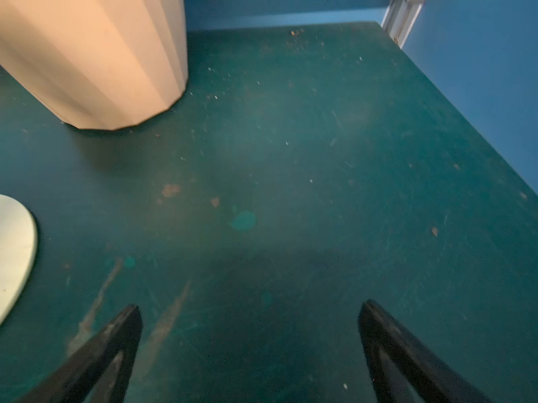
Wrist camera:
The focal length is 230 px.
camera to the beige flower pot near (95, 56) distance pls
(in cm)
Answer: 17.4 cm
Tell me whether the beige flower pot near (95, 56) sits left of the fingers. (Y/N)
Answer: Y
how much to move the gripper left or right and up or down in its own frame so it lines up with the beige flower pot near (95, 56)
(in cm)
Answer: left by 12.0 cm / up by 9.5 cm
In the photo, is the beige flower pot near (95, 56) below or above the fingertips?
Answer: above
